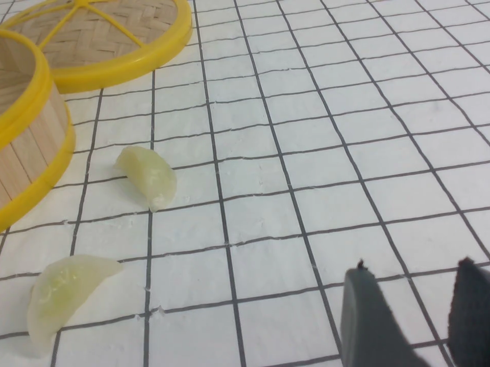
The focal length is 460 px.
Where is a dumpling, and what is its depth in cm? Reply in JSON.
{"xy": [67, 282], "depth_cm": 25.2}
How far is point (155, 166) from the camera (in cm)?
31.5
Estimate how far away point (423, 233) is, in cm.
27.2
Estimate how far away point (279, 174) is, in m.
0.323
